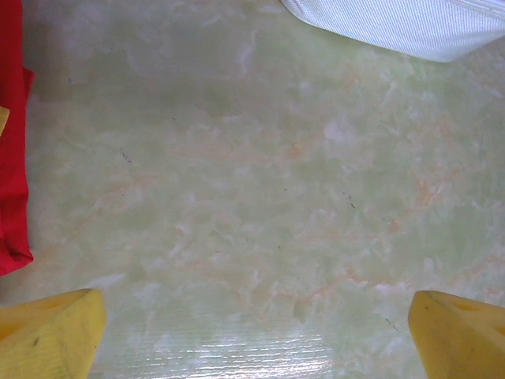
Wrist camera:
(1) Suppose you drive the end effector forward by 60 mm. Would you still come up short of the red t-shirt seen at (11, 142)?
Solution: yes
(2) Along the tool's up/down axis, how far is the red t-shirt seen at (11, 142) from the gripper's pointing line? Reply in plain English.
Solution: Relative to where the jaws point in the wrist view, the red t-shirt seen at (11, 142) is 12 mm up.
(3) How far left/right must the TCP travel to sit in line with the red t-shirt seen at (11, 142)? Reply in plain English.
Solution: The TCP must translate sideways to align with the red t-shirt seen at (11, 142), by 137 mm left.
